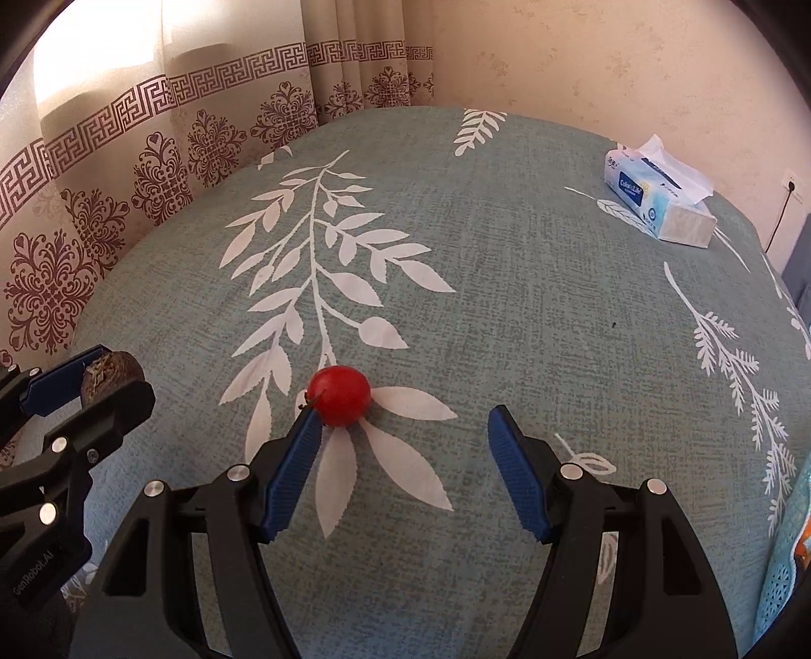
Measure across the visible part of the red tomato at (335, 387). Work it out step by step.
Actual span ≈ 2.6 cm
Opposite edges: (322, 369), (358, 419)
Span in pixels = sqrt((358 - 322)^2 + (419 - 369)^2) = 62 px
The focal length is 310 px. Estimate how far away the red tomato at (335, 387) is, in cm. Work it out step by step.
Depth = focal length * actual span / span in pixels = 310 * 2.6 / 62 = 13.0 cm
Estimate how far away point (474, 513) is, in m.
0.108
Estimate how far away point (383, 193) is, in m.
0.261
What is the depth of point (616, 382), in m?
0.137
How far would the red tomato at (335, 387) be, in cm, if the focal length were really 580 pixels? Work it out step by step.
Depth = focal length * actual span / span in pixels = 580 * 2.6 / 62 = 24.3 cm
